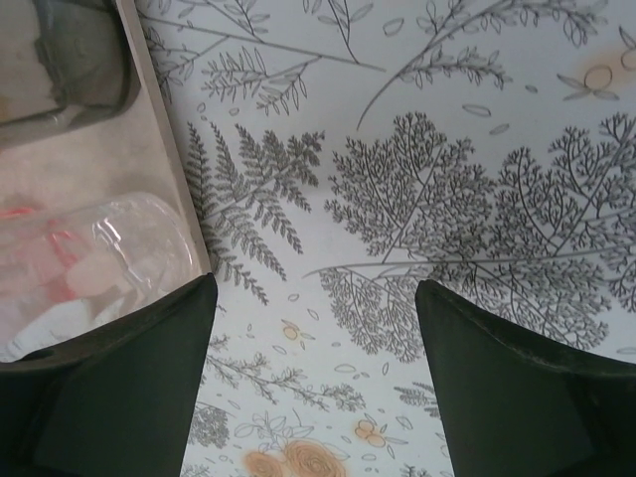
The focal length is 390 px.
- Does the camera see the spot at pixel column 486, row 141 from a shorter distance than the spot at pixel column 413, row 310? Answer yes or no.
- yes
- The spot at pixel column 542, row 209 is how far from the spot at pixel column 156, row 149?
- Just about 16.3 centimetres.
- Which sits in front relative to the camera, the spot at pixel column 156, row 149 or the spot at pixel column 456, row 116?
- Closer: the spot at pixel column 456, row 116
